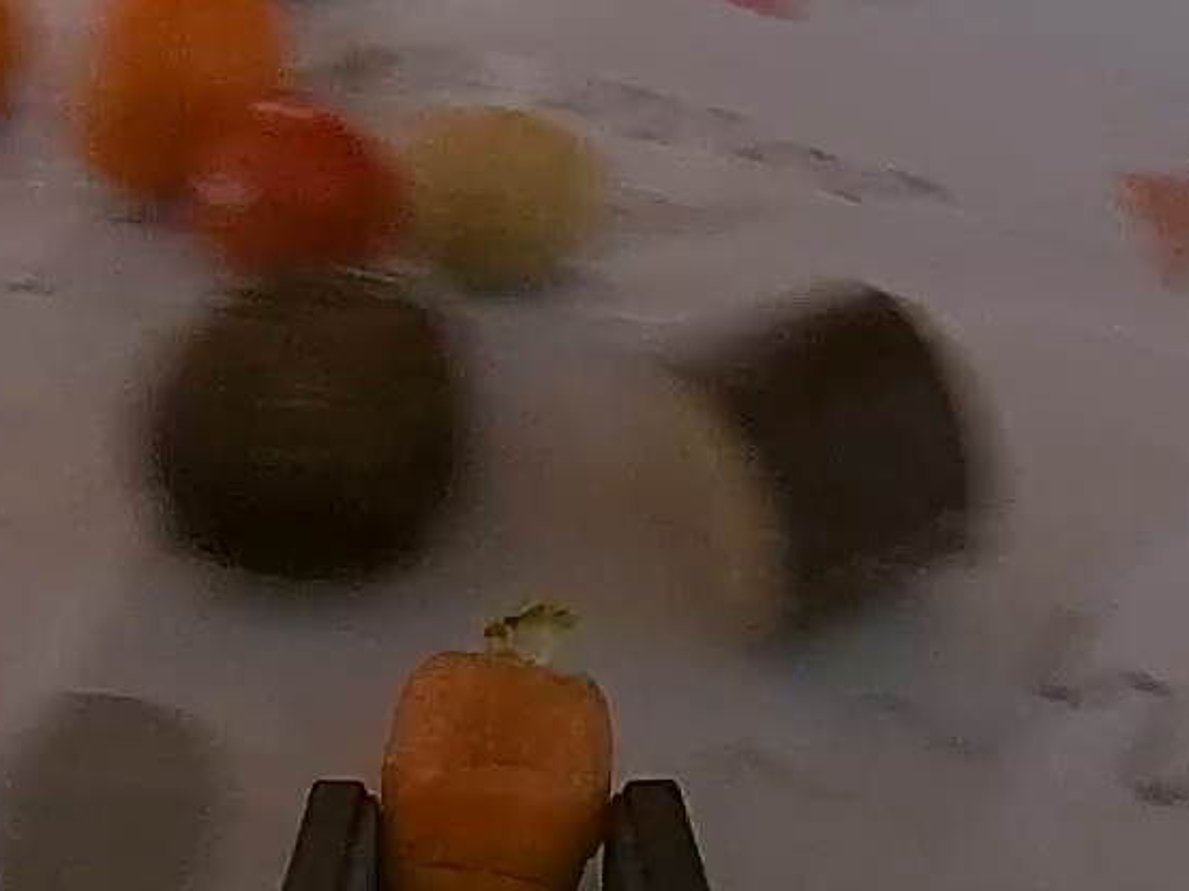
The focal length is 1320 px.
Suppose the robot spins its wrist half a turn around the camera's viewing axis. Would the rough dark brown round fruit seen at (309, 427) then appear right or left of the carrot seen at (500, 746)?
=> right
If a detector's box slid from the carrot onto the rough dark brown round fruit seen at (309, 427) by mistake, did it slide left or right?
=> left
